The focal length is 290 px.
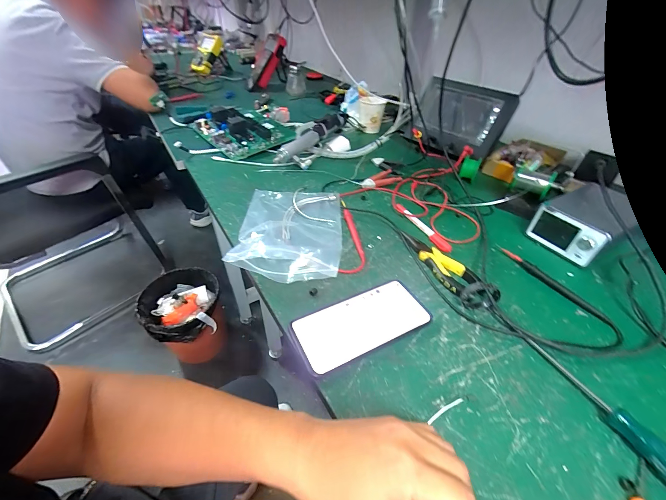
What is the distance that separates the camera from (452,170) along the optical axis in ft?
2.143

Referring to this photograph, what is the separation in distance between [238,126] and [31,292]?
156.0 cm

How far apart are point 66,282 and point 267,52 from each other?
5.066ft

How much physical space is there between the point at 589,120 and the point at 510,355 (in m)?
0.673

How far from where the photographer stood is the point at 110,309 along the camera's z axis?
1404 millimetres

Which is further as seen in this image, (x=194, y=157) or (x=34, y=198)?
(x=34, y=198)

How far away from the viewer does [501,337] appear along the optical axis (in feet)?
1.148

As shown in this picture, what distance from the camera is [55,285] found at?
1.529 metres

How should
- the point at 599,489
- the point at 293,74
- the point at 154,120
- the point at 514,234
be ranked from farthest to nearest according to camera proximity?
the point at 293,74, the point at 154,120, the point at 514,234, the point at 599,489

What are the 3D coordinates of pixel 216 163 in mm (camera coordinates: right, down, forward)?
(-277, -205, 697)

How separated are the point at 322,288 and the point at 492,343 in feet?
0.710

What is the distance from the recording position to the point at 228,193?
1.915ft

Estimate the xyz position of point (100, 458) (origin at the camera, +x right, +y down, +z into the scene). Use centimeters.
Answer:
(-18.6, 16.6, 23.4)

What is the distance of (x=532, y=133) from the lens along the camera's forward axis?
2.361 ft

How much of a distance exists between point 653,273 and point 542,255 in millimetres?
122

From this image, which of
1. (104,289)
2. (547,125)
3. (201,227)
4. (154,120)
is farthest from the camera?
(201,227)

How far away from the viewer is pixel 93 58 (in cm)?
93.1

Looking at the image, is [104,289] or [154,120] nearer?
[154,120]

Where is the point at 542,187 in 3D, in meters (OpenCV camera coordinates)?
(0.373, -0.111, 0.521)

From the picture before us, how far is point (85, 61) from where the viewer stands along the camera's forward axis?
0.947 metres

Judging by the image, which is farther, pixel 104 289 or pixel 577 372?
pixel 104 289

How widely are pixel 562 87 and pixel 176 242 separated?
195.3 centimetres

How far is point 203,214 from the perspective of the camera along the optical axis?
1775mm
